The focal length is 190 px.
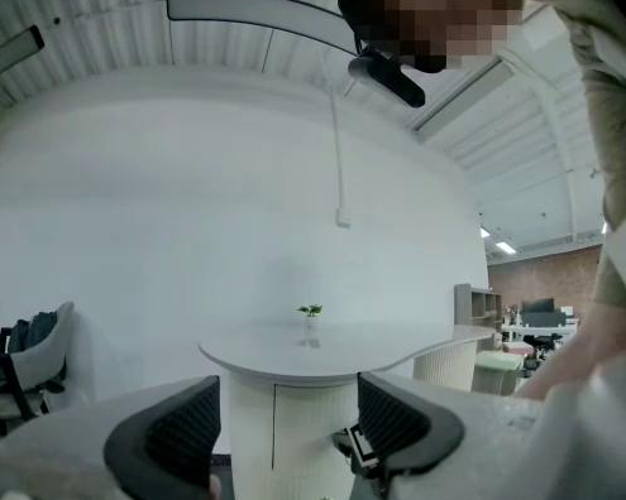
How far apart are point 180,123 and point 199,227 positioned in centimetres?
68.1

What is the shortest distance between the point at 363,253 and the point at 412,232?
19.44 inches

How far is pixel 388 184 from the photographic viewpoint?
131.1cm

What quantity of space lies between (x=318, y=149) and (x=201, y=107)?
29.68 inches

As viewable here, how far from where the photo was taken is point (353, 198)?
113.7 cm

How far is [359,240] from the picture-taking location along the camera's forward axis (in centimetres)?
107.5

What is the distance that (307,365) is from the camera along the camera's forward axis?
0.271 m

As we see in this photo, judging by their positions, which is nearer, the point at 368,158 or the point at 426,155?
the point at 368,158

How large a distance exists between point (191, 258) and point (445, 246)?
5.771ft

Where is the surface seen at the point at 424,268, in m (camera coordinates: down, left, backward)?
(0.111, -0.778, -1.256)

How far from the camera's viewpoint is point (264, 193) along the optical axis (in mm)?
919

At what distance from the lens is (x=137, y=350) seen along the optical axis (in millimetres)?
512

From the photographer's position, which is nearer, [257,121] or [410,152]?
[257,121]

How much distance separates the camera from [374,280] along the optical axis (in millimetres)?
1050

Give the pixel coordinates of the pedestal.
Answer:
(282, 481)

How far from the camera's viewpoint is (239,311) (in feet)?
2.399

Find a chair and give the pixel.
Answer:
(17, 368)

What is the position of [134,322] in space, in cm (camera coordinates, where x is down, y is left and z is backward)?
(27.9, 72.4, -54.0)

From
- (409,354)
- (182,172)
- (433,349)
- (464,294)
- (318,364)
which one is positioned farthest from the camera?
(464,294)
